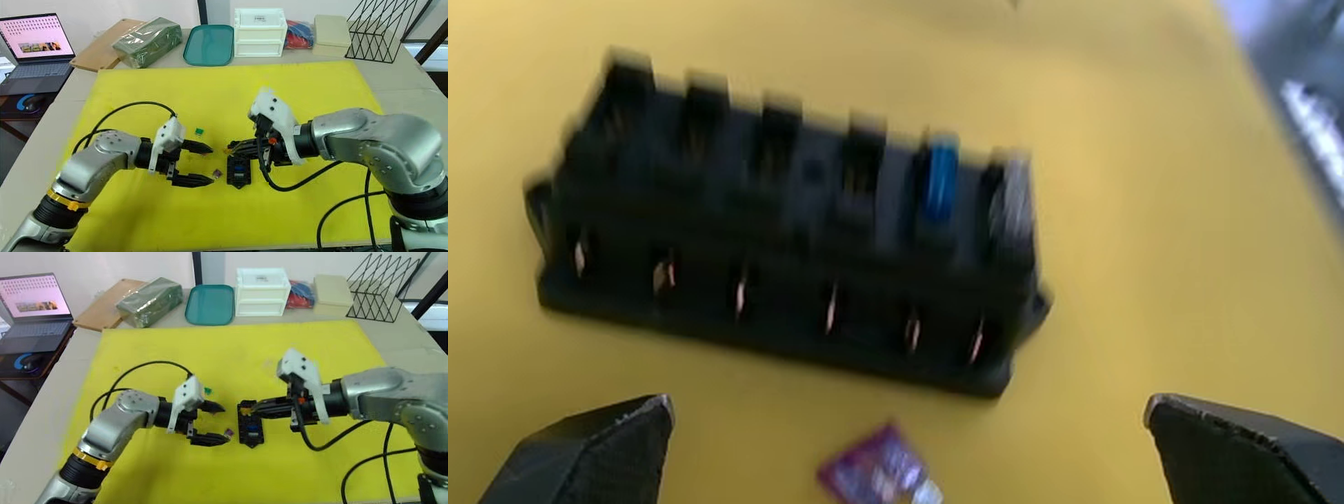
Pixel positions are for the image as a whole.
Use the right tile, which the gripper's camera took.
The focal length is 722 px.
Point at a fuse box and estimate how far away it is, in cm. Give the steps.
Pixel: (790, 230)
Edges: (547, 175), (1038, 276)
Span in the image = √((1038 − 547)² + (276 − 175)²) = 501 px
True span ≈ 8.9 cm
Depth = focal length × true span ÷ span in the image = 722 × 8.9 ÷ 501 = 12.8 cm
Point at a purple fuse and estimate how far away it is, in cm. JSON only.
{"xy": [876, 479], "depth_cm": 12.9}
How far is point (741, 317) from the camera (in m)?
0.135
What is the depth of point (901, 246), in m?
0.130
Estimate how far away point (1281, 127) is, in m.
0.239
